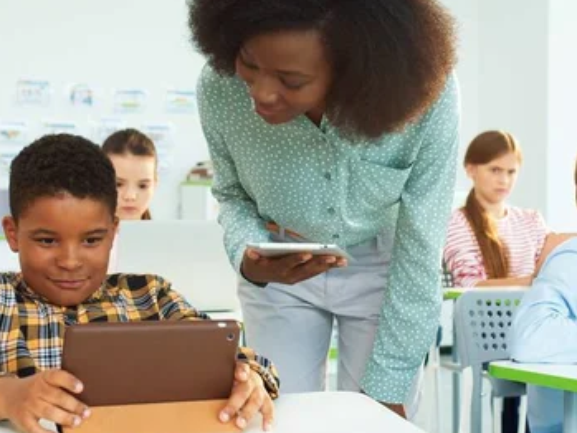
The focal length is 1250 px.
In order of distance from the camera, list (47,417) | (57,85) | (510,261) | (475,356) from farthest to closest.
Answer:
(57,85) → (510,261) → (475,356) → (47,417)

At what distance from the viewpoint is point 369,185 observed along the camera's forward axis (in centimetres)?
227

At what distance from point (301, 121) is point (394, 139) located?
166 mm

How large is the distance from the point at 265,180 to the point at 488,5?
17.9ft

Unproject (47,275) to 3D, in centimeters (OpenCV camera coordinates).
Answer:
(-39, 9, 200)

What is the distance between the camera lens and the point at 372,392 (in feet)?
7.55

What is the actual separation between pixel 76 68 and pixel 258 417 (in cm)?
515

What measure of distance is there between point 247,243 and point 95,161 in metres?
0.34

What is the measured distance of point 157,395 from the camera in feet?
5.25

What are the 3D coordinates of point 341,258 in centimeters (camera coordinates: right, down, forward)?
(9, 7, 211)

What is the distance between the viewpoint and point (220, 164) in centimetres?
240

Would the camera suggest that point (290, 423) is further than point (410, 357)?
No

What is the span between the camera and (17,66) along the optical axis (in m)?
6.53

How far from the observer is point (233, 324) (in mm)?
1579

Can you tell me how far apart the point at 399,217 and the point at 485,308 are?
79 cm

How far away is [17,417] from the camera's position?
1.58 meters

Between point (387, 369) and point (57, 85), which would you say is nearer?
point (387, 369)

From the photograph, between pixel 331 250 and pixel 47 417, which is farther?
pixel 331 250

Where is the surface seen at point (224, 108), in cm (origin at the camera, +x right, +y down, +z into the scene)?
(-12, -20, 226)

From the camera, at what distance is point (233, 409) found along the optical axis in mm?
1624

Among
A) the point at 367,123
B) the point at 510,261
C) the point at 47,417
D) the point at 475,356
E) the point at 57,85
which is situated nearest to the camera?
the point at 47,417

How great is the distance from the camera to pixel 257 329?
2420mm

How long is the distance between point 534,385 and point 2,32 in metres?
4.68
